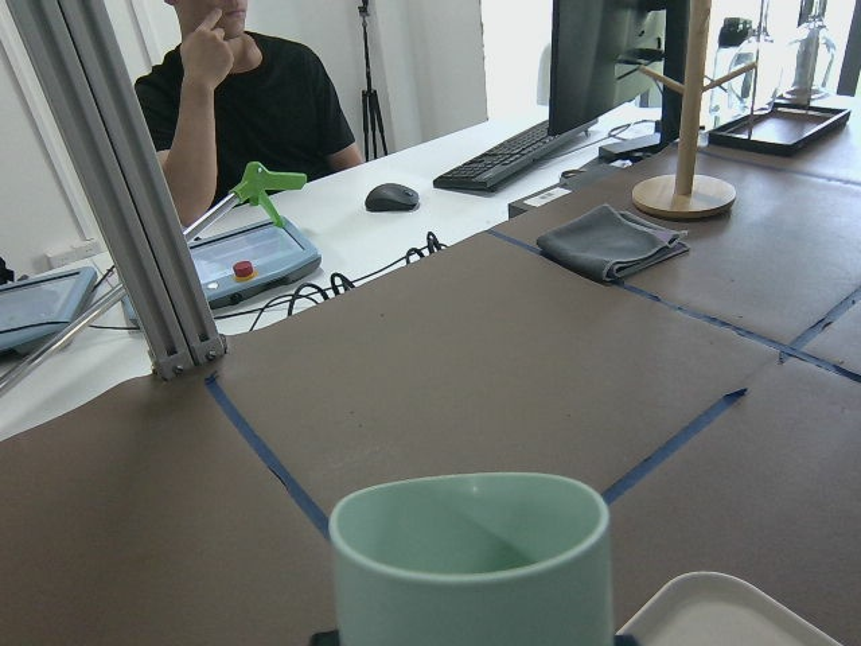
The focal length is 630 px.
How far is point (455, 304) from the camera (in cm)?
66.9
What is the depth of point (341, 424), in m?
0.52
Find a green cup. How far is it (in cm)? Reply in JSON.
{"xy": [476, 559], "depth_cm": 17.5}
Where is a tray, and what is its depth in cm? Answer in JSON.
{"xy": [704, 608], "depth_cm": 34.5}
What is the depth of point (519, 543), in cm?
17.1
